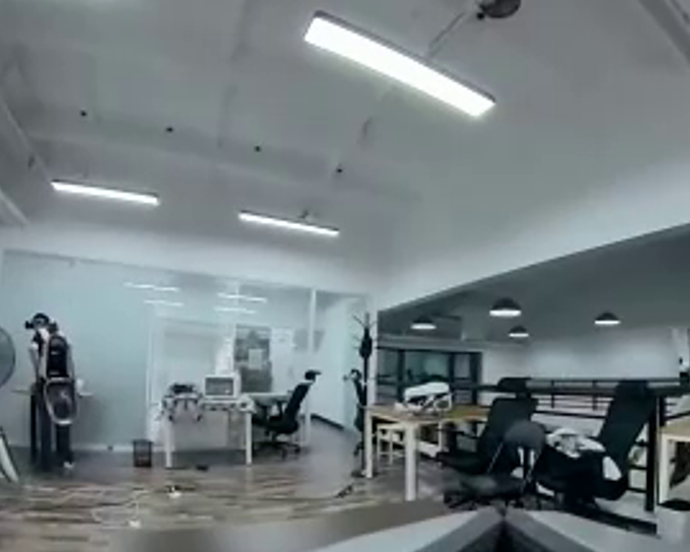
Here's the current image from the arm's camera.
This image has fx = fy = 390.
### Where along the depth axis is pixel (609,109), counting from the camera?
roughly 252.4 cm

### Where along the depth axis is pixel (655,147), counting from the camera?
roughly 209.8 cm

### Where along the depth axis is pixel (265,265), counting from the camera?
roughly 558.3 cm

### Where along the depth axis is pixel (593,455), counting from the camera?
roughly 178.0 cm

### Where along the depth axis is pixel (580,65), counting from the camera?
roughly 249.6 cm

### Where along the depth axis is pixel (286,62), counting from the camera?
roughly 332.7 cm

